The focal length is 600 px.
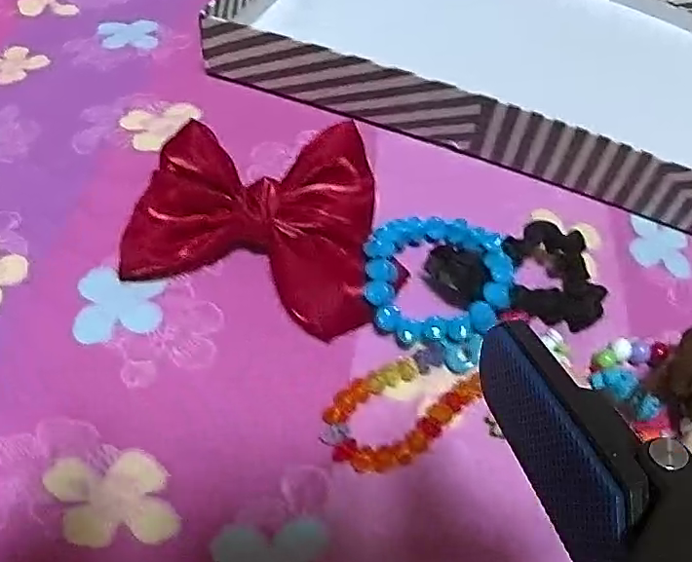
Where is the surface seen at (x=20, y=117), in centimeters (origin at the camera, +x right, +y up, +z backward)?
(-16.7, 8.1, -26.9)

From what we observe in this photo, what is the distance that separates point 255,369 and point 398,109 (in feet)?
0.459

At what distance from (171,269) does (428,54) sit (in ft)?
0.650

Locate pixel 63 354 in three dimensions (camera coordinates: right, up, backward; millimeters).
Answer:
(-101, -30, -203)

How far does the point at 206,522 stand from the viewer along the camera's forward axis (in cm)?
17.9

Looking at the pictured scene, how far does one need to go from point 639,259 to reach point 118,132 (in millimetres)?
258

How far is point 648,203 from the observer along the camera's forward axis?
264 millimetres

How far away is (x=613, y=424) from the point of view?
0.087 m

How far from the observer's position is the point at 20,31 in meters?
0.311

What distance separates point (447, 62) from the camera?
32.4 centimetres

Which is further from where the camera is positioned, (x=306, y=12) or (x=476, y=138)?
(x=306, y=12)

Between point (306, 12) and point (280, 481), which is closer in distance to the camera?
point (280, 481)

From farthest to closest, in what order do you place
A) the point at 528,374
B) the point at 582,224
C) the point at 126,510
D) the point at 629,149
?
the point at 582,224 → the point at 629,149 → the point at 126,510 → the point at 528,374

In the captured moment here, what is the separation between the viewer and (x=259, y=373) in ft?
0.692

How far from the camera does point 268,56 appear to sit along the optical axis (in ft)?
0.904

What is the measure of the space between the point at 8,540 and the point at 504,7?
1.316 feet

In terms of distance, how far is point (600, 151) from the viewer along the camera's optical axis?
0.251 m

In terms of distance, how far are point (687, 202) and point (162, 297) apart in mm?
241

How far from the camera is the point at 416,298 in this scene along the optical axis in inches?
9.27

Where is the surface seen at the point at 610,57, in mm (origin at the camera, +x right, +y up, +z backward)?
(179, 134, -348)

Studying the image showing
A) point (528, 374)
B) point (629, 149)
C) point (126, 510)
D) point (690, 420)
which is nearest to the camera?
point (528, 374)

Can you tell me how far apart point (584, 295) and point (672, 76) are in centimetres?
21.7

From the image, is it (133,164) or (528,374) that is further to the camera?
(133,164)
